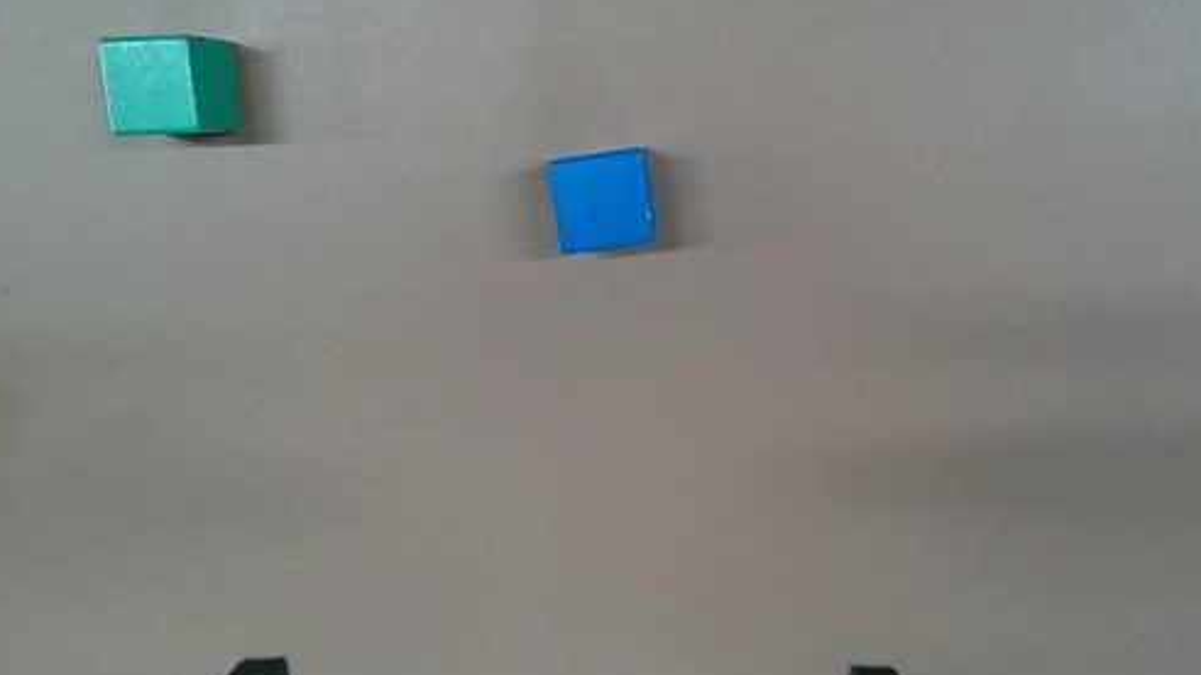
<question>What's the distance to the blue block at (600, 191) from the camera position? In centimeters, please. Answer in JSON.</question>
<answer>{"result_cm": 50}</answer>
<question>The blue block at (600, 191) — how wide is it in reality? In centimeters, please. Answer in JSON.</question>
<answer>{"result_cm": 5}</answer>
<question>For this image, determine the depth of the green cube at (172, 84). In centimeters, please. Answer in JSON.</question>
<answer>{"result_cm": 49}</answer>
